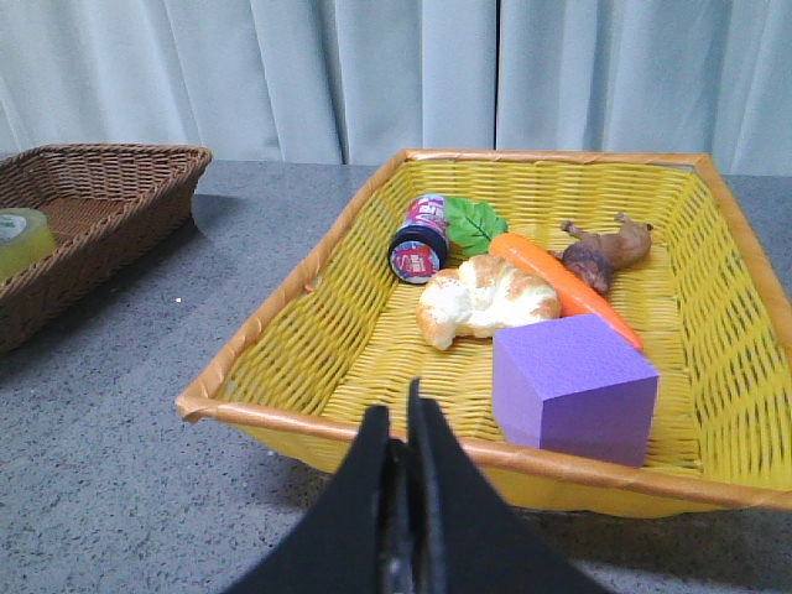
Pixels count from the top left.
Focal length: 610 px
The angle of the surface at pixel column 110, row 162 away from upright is 18 deg.
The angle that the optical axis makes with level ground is 32 deg.
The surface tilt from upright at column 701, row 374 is 25 deg.
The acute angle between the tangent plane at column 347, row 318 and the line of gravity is 35 deg.
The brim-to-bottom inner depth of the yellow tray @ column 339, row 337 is 6 cm.
